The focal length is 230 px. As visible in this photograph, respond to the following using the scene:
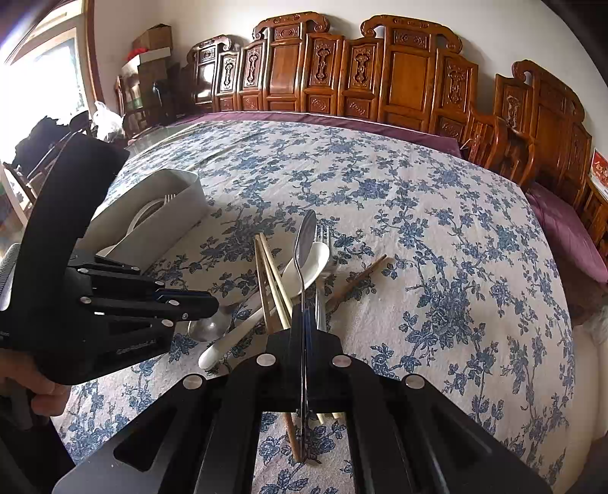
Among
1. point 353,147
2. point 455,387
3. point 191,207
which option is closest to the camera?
point 455,387

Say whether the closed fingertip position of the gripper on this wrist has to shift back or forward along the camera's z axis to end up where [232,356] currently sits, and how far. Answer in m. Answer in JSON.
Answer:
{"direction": "forward", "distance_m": 0.042}

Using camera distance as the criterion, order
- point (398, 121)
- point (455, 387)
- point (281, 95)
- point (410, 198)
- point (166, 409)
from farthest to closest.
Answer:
1. point (281, 95)
2. point (398, 121)
3. point (410, 198)
4. point (455, 387)
5. point (166, 409)

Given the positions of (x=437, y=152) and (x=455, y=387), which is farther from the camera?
(x=437, y=152)

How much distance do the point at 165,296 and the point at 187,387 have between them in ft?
0.322

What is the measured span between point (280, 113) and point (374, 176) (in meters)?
1.061

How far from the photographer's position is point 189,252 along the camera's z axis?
0.833 feet

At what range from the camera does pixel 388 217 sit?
0.284 m

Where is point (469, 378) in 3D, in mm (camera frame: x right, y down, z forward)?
(142, 104, 141)

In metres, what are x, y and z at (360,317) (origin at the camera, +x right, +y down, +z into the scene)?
(0.049, 0.052, 0.193)

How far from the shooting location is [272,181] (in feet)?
1.168

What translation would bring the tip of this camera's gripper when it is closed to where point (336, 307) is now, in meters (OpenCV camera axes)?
(0.029, 0.008, 0.071)

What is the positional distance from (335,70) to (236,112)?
2.257 feet

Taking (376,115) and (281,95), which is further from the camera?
(281,95)

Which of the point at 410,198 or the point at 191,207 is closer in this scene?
the point at 191,207

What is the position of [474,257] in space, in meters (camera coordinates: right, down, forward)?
(0.213, 0.001, 0.233)

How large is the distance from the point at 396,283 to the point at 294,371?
0.551ft

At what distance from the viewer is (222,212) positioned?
30.3 centimetres

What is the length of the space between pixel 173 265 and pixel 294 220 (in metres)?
0.155

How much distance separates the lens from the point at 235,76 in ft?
3.911

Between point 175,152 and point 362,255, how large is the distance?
1.818 ft

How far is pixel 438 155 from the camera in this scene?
0.447 m

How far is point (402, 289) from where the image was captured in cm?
21.0

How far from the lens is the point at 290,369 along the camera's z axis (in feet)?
0.255

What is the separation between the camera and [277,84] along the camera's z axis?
3.674ft

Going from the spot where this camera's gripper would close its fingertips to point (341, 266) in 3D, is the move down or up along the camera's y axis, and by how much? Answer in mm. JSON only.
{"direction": "up", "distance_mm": 27}

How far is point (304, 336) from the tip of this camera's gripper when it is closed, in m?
0.030
